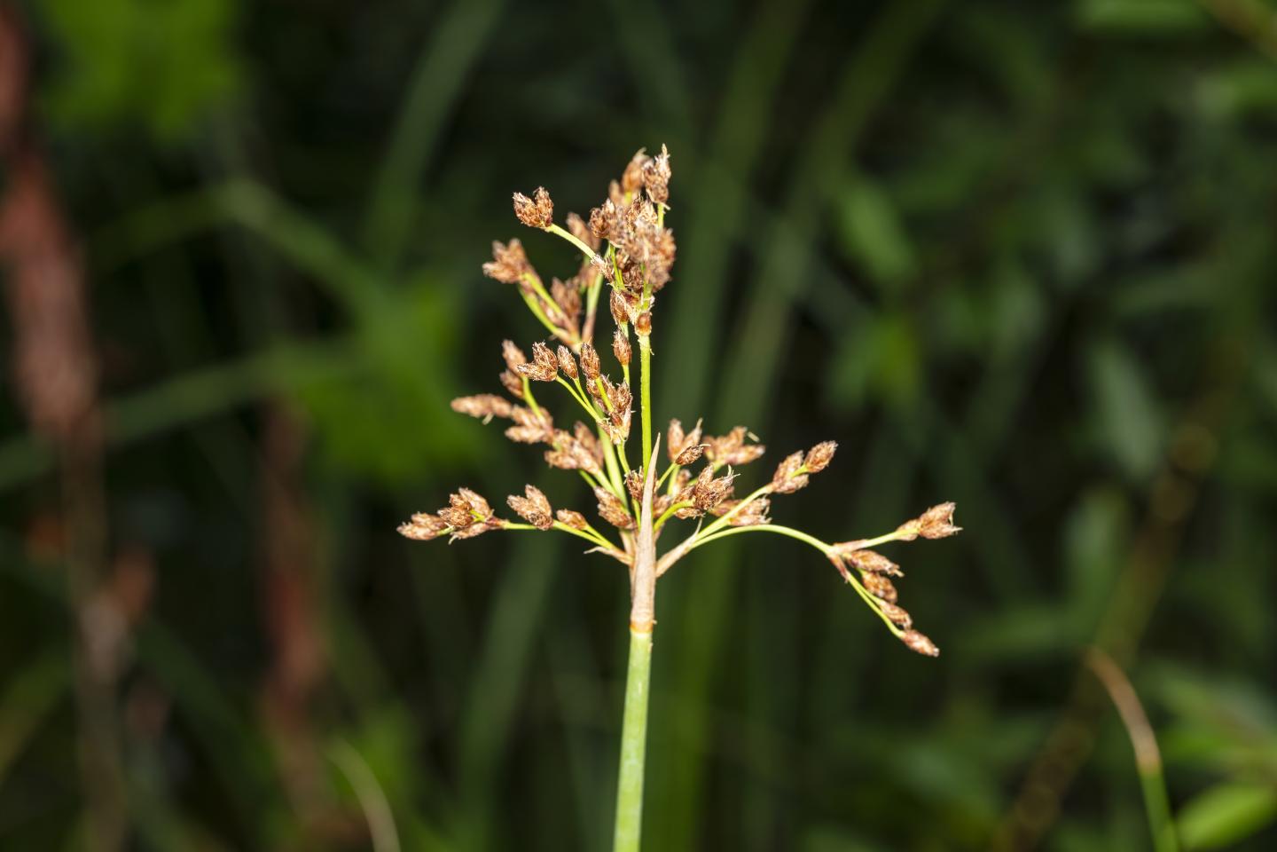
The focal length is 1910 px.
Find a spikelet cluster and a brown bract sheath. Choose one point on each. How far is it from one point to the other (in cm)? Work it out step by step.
Spikelet cluster: pixel (611, 406), depth: about 26.5 cm
Brown bract sheath: pixel (645, 561), depth: about 26.0 cm
Offset in the image plane: about 2.2 cm
Depth offset = 26.5 - 26.0 = 0.5 cm
Distance = sqrt(offset in the image plane^2 + depth offset^2) = sqrt(2.2^2 + 0.5^2) = 2.3 cm
